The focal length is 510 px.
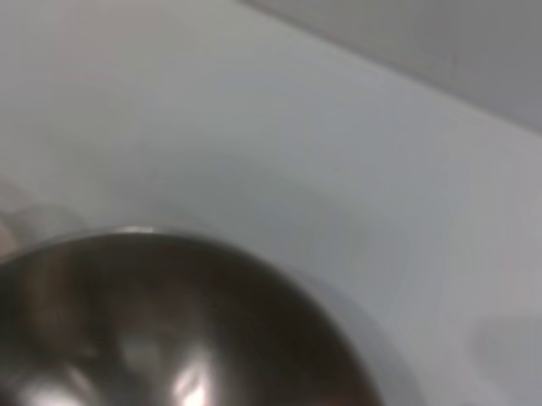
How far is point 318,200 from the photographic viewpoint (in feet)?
1.099

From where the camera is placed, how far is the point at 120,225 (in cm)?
32.2

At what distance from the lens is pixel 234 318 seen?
288 millimetres

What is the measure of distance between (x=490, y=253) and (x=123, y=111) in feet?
0.871

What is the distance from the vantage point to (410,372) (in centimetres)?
28.3

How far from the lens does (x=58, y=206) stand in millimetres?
330

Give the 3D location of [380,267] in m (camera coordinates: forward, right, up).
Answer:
(0.313, 0.063, -0.039)

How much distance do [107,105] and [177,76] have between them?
5.5cm

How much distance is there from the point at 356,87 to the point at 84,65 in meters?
0.205

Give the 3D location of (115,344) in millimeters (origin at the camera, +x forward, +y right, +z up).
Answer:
(283, -88, -77)

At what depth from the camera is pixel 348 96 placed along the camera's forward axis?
14.92 inches

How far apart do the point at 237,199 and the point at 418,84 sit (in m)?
0.167

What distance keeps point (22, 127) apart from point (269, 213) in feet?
0.609

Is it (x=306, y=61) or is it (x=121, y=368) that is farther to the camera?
(x=306, y=61)

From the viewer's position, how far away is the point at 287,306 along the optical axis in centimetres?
28.9

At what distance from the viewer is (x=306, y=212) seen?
0.330 metres

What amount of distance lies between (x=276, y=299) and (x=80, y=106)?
0.668 feet

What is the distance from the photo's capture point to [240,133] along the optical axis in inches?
14.18

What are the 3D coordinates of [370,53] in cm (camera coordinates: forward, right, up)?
(39.3, 7.1, 11.5)
